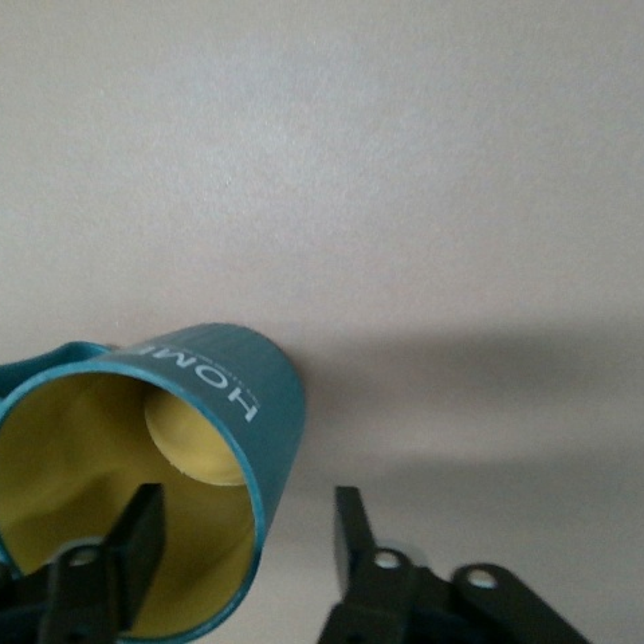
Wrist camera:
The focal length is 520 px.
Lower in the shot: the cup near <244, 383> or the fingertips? the fingertips
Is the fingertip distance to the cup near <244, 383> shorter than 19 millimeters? no
